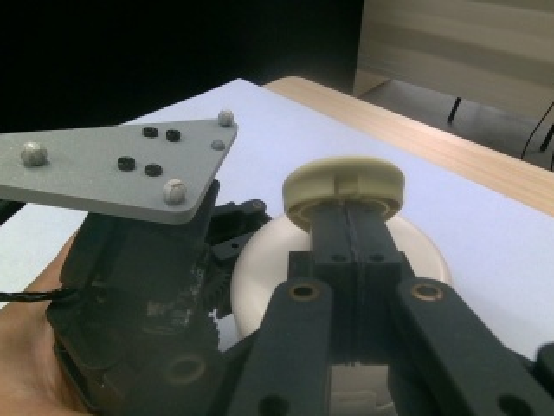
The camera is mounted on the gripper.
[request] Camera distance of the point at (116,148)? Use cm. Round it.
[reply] 11cm
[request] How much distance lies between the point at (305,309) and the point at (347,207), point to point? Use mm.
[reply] 47mm
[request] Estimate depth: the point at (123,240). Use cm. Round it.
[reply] 11cm
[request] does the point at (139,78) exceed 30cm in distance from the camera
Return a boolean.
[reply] true
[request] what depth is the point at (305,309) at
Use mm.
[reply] 65mm
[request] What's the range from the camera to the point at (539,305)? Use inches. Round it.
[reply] 9in
